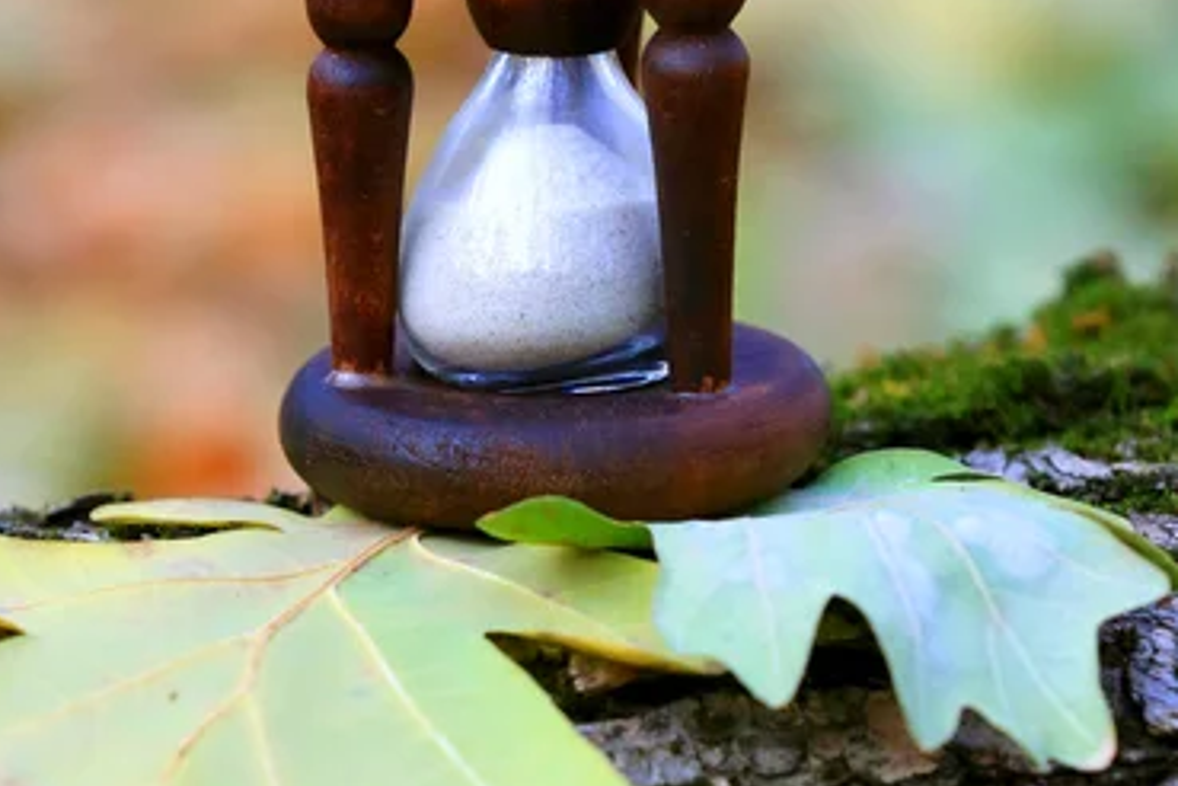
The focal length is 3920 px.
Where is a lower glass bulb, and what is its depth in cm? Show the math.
Pixel: (537, 234)
Opposite edges: (518, 388), (560, 59)
Apparent size = √((560 − 518)² + (388 − 59)²) = 332 px
True size ≈ 2.8 cm
Depth = focal length × true size / apparent size = 3920 × 2.8 / 332 = 33.1 cm
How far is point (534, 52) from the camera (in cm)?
33.7
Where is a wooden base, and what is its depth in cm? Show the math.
Pixel: (557, 439)
Opposite edges: (288, 452), (825, 432)
Apparent size = √((825 − 288)² + (452 − 432)²) = 537 px
True size ≈ 4.5 cm
Depth = focal length × true size / apparent size = 3920 × 4.5 / 537 = 32.8 cm
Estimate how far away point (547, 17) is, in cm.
33.4
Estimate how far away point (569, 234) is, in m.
0.335
